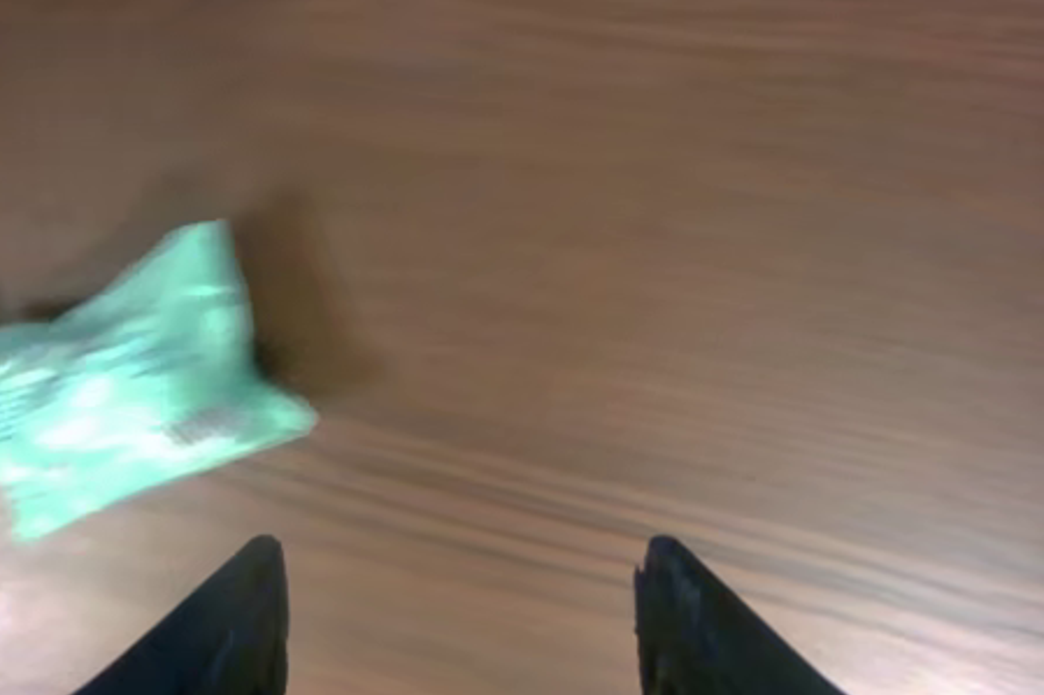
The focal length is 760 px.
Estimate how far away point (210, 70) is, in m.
0.259
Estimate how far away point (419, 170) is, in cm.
24.9
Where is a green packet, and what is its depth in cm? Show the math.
Position in the image: (115, 398)
Endpoints: (83, 305), (166, 480)
Size in pixels = sqrt((166 - 83)^2 + (480 - 305)^2) = 194 px
Physical size ≈ 6.6 cm
Distance = focal length * physical size / size in pixels = 760 * 6.6 / 194 = 25.9 cm
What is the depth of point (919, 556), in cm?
23.7
